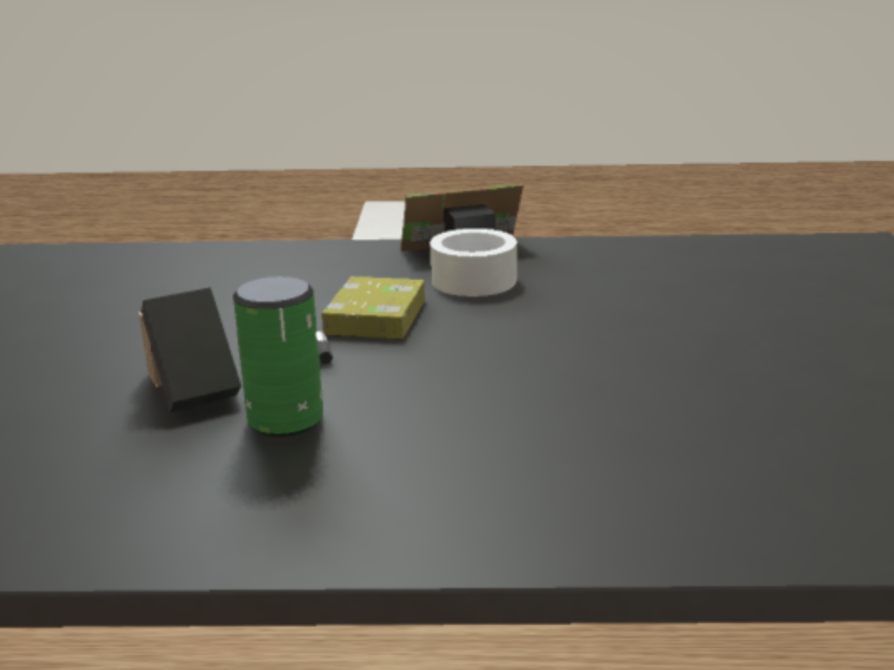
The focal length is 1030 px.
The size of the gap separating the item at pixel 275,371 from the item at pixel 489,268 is 30.0 centimeters.
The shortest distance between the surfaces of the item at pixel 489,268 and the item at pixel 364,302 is 3.3 centimeters.
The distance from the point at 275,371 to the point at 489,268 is 37.9 centimeters.
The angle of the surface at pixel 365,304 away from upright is 90 degrees.
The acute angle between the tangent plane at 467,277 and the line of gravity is 0 degrees.
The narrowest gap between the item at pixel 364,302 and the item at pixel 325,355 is 2.3 centimeters.
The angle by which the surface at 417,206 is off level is 63 degrees.
